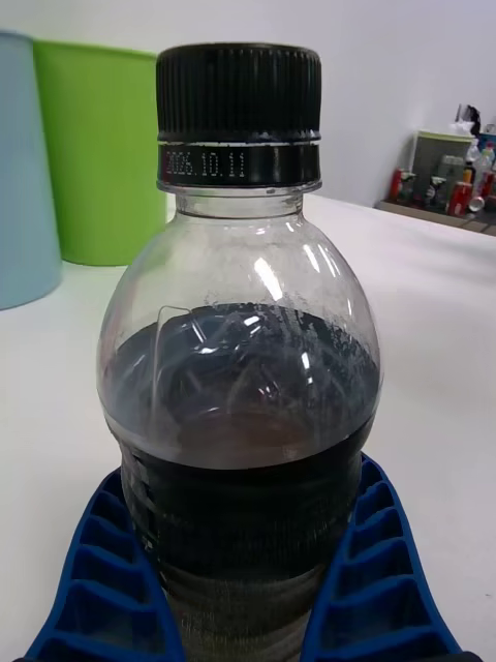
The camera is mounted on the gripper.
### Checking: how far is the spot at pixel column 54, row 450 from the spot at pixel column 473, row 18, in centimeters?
Approximately 194.1 cm

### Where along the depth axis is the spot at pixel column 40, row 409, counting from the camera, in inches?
Approximately 10.7 in

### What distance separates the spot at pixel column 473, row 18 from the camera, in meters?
Approximately 1.449 m

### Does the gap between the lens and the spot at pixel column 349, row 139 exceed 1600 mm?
No

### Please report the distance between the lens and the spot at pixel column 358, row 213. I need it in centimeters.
Approximately 82.4 cm

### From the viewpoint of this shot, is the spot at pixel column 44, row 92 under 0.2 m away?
No

